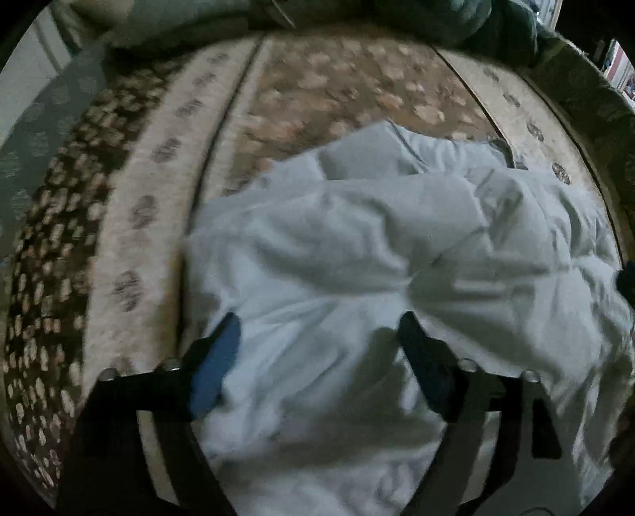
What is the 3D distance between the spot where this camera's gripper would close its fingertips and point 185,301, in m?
0.151

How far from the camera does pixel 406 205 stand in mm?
119

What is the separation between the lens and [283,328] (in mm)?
117

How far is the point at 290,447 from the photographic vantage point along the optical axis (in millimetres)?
94

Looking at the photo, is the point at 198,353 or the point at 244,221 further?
the point at 244,221

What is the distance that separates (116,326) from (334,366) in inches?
10.08

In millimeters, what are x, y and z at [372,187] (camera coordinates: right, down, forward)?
(29, -35, 126)

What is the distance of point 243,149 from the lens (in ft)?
0.887

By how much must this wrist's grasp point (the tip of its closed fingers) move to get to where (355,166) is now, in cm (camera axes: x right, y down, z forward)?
(3.2, -10.8, 6.7)

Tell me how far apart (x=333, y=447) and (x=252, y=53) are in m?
0.624

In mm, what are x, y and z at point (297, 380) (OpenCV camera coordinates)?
(-10, 62, 107)

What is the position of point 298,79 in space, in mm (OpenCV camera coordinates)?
(-31, -279, 322)

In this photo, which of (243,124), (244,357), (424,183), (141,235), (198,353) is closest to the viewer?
(198,353)

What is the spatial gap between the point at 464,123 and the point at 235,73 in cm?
40.6

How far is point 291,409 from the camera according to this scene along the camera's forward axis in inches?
4.01

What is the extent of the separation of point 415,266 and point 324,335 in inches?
2.32

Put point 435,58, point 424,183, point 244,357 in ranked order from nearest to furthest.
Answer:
point 244,357 < point 424,183 < point 435,58

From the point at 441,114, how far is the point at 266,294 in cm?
33.5

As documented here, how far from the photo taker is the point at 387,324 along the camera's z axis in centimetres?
11.6

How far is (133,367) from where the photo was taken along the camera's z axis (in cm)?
18.2

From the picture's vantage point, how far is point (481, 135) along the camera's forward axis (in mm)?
262

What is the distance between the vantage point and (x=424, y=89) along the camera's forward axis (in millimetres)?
300

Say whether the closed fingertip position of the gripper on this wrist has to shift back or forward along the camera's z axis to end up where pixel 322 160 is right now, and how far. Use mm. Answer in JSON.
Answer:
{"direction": "forward", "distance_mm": 83}

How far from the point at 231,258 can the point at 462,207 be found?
0.126m

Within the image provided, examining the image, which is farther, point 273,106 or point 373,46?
point 373,46

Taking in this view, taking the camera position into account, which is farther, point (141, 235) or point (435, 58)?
point (435, 58)

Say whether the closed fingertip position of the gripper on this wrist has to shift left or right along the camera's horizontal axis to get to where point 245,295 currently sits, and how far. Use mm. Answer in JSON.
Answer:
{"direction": "left", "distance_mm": 35}
